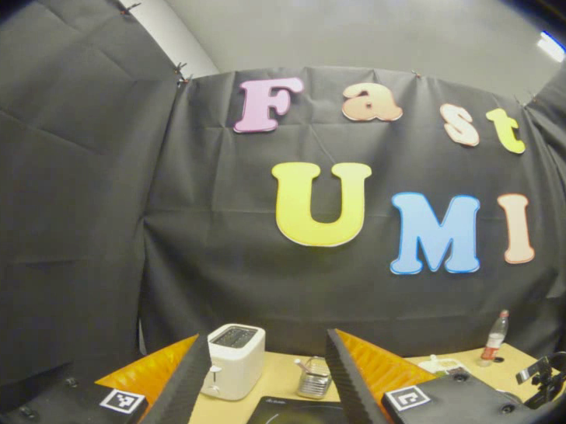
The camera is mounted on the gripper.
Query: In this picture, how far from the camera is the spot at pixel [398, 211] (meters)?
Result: approximately 0.820 meters
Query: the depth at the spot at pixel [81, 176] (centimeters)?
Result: approximately 60.9 centimeters
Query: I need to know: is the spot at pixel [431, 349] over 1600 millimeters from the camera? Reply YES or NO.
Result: NO
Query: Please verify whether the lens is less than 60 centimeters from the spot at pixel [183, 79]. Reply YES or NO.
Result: NO
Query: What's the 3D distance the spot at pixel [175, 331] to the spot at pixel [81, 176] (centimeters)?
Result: approximately 76.1 centimeters
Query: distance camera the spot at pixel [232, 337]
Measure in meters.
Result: approximately 0.539 meters
